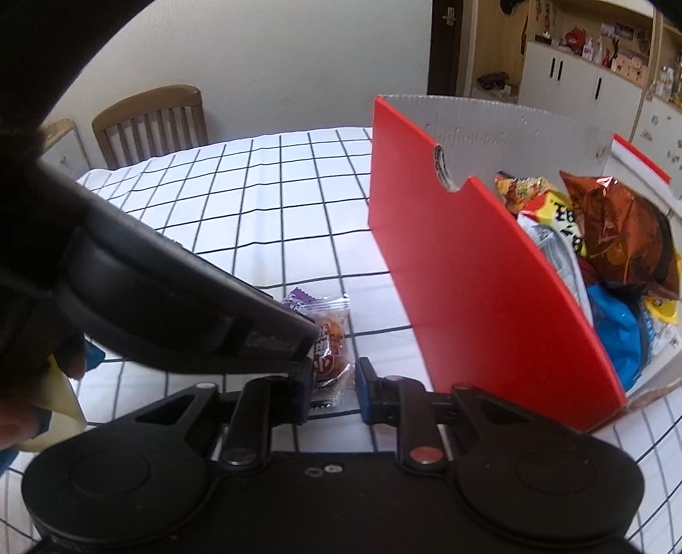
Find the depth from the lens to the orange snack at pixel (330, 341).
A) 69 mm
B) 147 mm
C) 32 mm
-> B) 147 mm
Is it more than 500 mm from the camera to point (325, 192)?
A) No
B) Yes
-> A) No
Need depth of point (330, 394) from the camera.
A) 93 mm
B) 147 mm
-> B) 147 mm
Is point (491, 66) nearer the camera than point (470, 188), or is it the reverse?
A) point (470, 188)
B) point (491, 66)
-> A) point (470, 188)
